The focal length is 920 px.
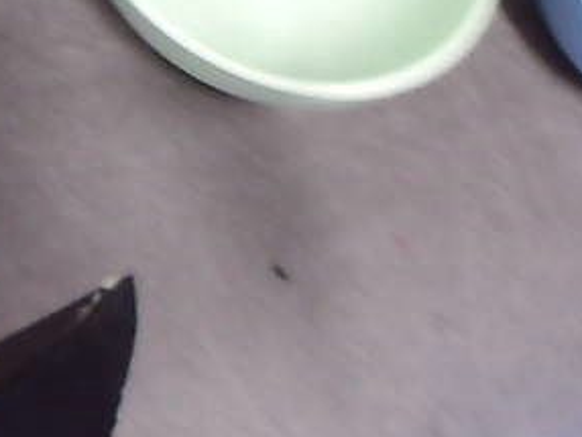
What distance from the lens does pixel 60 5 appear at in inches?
12.39

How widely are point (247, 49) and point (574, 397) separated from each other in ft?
0.55

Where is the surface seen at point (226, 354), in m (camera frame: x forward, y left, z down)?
(0.298, 0.019, 0.041)

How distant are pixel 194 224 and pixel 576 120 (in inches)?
6.30

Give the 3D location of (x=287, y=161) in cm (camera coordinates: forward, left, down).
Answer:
(32.1, 0.1, -2.0)

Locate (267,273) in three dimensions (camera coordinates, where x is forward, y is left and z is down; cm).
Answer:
(30.8, 0.7, 1.8)

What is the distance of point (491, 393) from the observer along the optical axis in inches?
3.76

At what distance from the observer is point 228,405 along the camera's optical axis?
294 millimetres

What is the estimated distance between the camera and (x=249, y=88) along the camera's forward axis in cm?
27.4

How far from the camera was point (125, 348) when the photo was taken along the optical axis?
0.380ft

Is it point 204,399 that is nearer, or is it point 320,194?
point 204,399

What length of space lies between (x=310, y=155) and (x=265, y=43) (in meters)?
0.04

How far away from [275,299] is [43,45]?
11.0cm

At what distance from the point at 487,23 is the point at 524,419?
0.29 meters

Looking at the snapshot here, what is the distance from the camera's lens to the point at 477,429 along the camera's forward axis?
0.329 feet

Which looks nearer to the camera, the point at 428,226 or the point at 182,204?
the point at 182,204

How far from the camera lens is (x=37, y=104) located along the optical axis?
0.30 m

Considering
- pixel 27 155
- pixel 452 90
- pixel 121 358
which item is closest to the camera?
pixel 121 358

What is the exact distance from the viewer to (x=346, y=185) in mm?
324

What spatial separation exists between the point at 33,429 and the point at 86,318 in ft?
0.04

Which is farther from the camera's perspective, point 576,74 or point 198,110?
point 576,74

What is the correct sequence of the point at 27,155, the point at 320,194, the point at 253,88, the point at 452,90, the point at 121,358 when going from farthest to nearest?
the point at 452,90
the point at 320,194
the point at 27,155
the point at 253,88
the point at 121,358

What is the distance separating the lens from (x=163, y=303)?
11.69 inches
